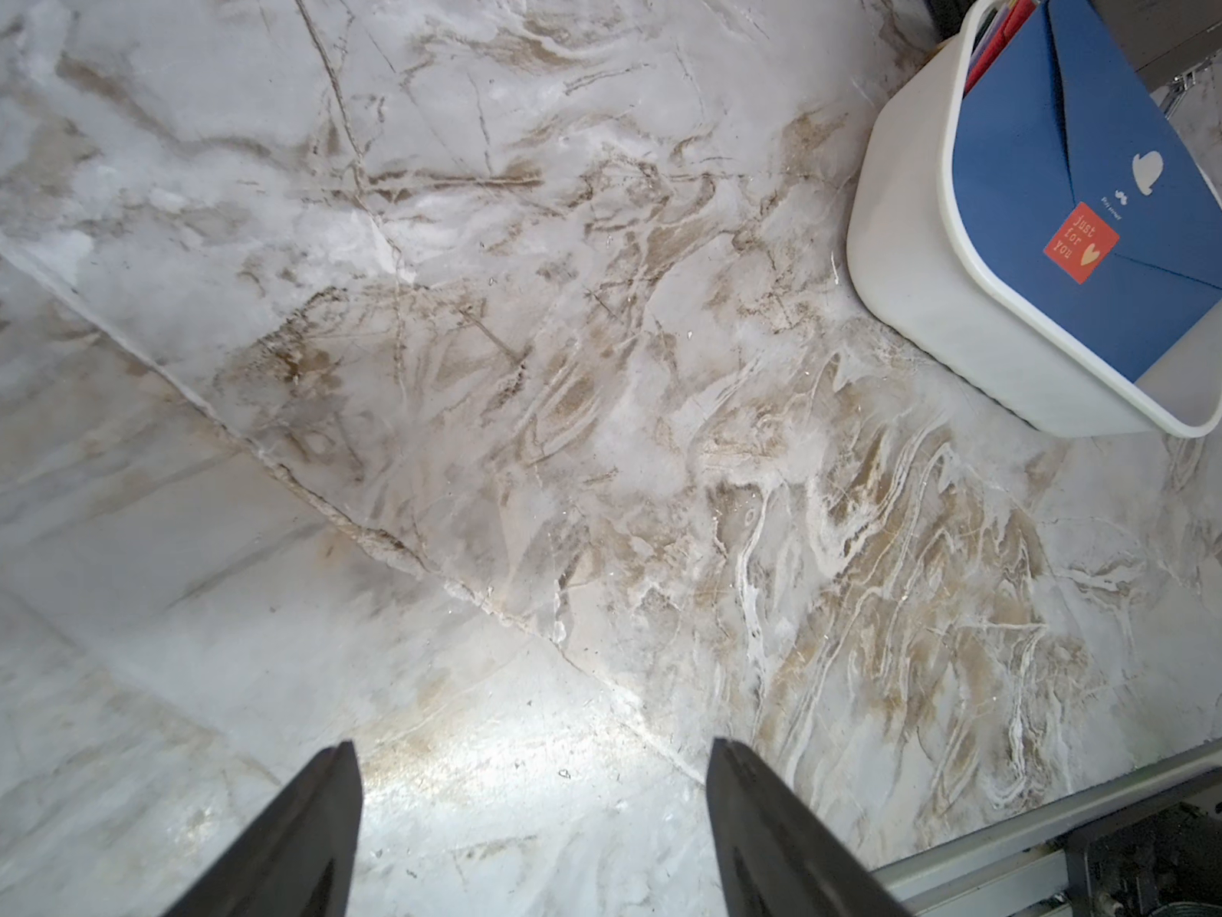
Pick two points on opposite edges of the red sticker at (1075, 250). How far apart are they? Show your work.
Real size ≈ 3.2 cm
Endpoints: (1061, 267), (1101, 219)
Apparent size = √((1101 - 1061)² + (267 - 219)²) = 62 px
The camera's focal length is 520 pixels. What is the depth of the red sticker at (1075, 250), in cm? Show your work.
Depth = focal length · real size / apparent size = 520 · 3.2 / 62 = 26.8 cm
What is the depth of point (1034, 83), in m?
0.25
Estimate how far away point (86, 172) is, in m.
0.18
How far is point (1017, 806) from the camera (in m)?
0.31
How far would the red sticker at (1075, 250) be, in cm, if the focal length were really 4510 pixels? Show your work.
Depth = focal length · real size / apparent size = 4510 · 3.2 / 62 = 232.8 cm
